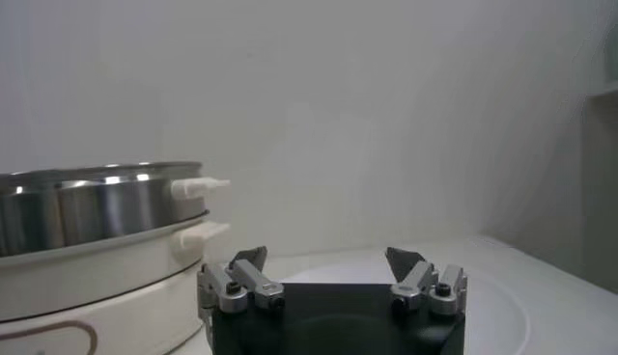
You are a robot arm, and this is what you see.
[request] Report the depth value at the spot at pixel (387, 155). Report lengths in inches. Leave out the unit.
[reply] 27.4
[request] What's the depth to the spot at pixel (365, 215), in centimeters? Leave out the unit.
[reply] 70.9
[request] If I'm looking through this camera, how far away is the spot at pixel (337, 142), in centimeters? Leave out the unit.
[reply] 70.2
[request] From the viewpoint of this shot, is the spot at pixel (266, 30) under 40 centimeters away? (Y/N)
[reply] N
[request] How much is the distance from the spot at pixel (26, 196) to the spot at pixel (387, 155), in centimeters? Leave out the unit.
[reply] 59.2
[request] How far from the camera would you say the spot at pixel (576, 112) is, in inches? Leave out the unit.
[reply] 26.4
